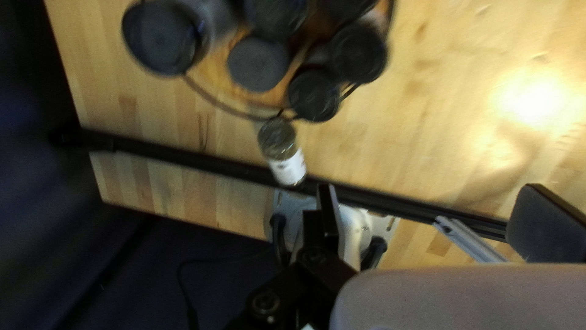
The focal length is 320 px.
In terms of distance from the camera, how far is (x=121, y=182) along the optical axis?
21.33 inches

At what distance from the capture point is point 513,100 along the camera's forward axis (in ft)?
1.138

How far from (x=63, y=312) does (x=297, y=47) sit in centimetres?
79.0

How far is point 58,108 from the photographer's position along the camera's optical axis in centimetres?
59.9

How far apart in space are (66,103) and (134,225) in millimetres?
407

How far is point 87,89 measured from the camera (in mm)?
446

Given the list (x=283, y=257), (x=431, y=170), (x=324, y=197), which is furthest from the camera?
(x=283, y=257)

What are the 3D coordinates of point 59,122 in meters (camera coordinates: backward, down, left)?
(-0.606, -0.095, 0.440)

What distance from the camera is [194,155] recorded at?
0.465 m

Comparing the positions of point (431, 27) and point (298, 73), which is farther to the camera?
point (431, 27)

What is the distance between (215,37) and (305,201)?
27.8 cm

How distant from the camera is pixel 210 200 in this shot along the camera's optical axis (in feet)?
1.717

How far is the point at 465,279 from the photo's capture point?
0.076 metres

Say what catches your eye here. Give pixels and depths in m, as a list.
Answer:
- small spice jar [289,168]: 0.379 m

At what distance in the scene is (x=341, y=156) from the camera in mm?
428

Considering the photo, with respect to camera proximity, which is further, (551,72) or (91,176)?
(91,176)

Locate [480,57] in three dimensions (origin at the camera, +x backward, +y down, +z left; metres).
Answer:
(-0.330, -0.118, -0.195)

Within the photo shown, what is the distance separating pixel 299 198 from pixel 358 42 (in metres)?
0.287
